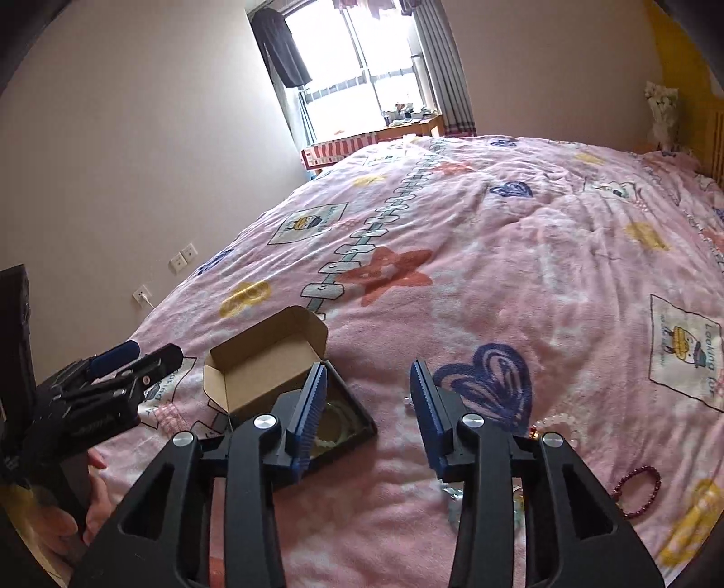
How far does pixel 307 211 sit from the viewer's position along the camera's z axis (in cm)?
78.7

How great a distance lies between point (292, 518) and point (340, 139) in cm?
230.5

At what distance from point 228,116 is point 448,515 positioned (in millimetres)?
2061

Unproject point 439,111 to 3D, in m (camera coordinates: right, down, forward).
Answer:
(0.645, -1.617, 1.960)

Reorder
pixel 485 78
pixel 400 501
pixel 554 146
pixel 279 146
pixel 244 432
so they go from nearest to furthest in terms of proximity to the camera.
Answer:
pixel 244 432, pixel 400 501, pixel 554 146, pixel 485 78, pixel 279 146

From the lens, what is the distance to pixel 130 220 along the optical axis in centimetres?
103.3

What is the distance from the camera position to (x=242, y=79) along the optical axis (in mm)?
1341

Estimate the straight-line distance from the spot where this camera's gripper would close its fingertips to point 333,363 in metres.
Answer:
0.243

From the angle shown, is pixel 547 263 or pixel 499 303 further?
pixel 547 263

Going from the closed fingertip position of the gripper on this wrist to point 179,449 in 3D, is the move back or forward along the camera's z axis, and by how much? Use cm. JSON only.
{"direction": "back", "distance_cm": 6.5}

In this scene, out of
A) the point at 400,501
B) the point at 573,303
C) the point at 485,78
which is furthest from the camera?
the point at 485,78

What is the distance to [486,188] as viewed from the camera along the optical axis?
64.5cm

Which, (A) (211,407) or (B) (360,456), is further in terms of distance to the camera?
(A) (211,407)

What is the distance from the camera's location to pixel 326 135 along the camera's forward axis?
267.1 centimetres

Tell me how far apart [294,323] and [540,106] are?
187.9 cm

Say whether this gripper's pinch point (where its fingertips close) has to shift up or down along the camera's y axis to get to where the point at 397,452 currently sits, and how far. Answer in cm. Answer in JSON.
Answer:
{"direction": "down", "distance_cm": 12.5}

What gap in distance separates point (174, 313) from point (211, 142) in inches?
53.48

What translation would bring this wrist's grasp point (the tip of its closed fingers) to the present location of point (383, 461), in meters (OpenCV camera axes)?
(0.018, 0.133, 0.124)

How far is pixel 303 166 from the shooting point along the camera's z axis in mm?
2078

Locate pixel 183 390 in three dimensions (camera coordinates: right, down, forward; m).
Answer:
(-0.304, 0.154, 0.375)

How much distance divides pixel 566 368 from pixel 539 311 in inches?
3.65

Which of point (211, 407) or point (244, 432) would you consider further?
point (211, 407)

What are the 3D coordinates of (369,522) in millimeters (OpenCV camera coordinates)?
(5, 215, 204)

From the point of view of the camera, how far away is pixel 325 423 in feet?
0.962

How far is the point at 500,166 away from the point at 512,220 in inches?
14.71

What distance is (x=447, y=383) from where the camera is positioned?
298mm

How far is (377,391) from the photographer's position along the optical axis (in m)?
0.320
